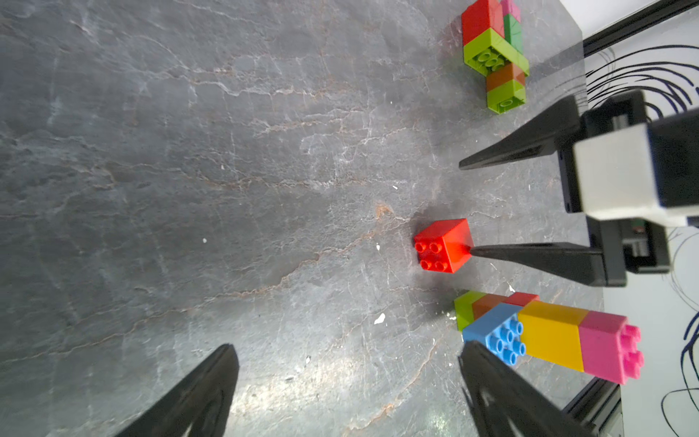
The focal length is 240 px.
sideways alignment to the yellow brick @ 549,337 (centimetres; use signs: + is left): -15
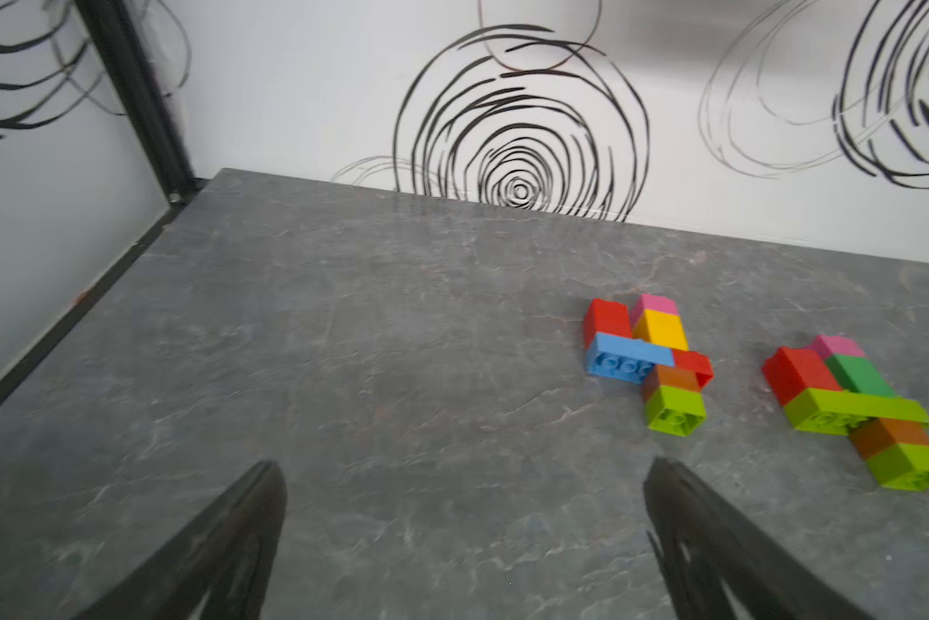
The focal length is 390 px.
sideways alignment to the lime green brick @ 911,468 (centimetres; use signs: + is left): -33
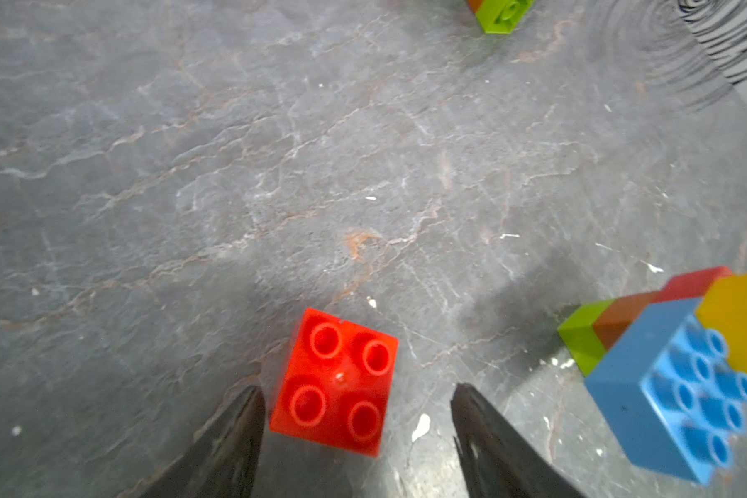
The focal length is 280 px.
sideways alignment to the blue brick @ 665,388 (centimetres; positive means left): -10
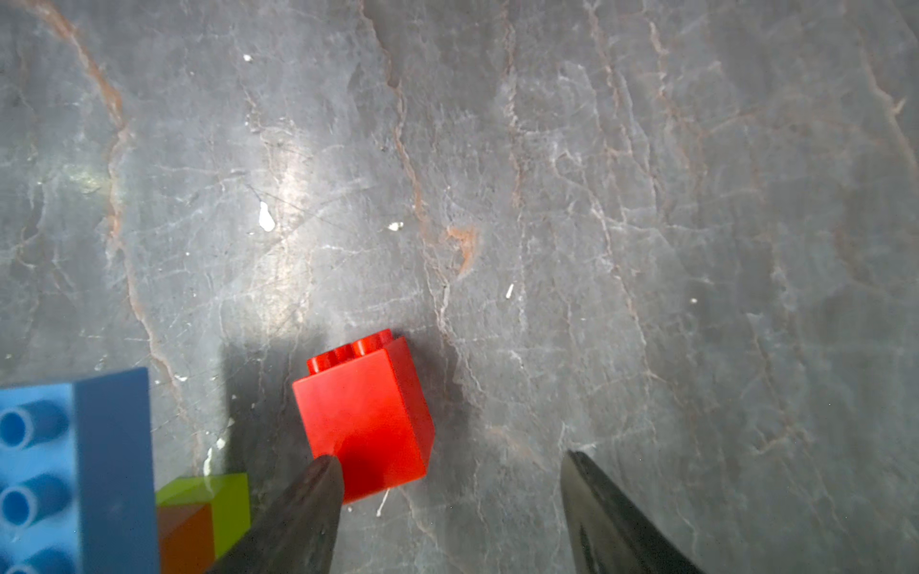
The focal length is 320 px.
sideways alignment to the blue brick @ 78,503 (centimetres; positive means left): +9
